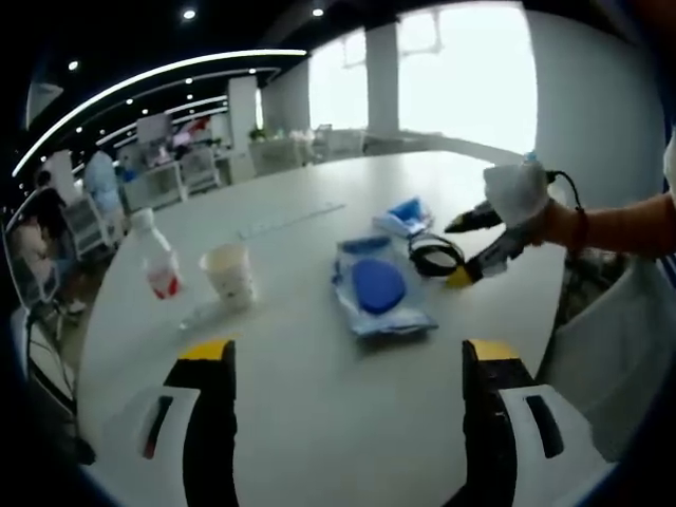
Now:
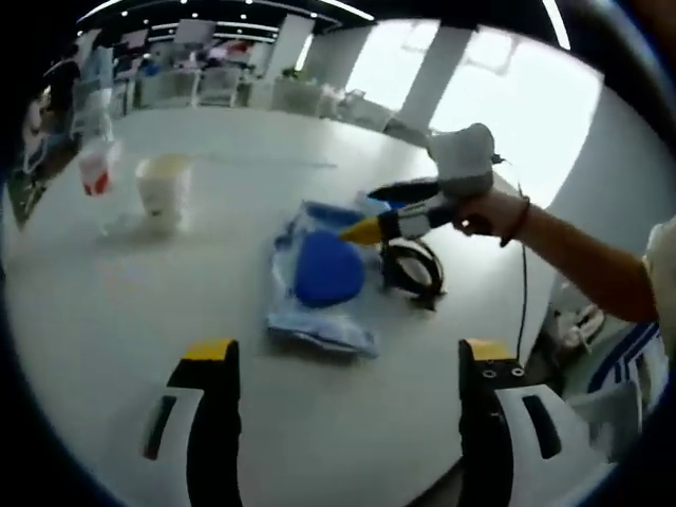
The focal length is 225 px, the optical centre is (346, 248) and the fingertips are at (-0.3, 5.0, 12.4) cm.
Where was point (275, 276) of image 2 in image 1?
[344, 303]
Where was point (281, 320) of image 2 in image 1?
[365, 328]
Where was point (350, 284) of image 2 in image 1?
[398, 287]
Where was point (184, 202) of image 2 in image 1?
[250, 278]
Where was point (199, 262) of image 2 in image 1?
[283, 317]
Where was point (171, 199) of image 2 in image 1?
[241, 279]
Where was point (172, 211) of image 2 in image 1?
[244, 288]
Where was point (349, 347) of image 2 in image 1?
[417, 326]
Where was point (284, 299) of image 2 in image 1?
[359, 315]
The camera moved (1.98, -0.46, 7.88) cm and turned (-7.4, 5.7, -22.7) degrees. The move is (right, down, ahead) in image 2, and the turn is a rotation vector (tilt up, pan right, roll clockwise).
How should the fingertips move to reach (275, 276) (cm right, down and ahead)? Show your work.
In image 1: (344, 303)
Lens distortion: too large to triangulate
Estimated depth ≈ 21.6 cm
Right of the camera ≈ -7.2 cm
Down from the camera ≈ 2.8 cm
Offset = (right, down, depth) - fingertips = (-7.2, 2.8, 21.6) - (-0.3, 5.0, 12.4) = (-6.9, -2.2, 9.2) cm
If I closed now, would that point be between the fingertips? no
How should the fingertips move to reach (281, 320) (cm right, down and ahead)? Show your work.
In image 1: (365, 328)
Lens distortion: too large to triangulate
Estimated depth ≈ 17.2 cm
Right of the camera ≈ -5.4 cm
Down from the camera ≈ 5.9 cm
Offset = (right, down, depth) - fingertips = (-5.4, 5.9, 17.2) - (-0.3, 5.0, 12.4) = (-5.1, 0.9, 4.8) cm
If I closed now, would that point be between the fingertips? no
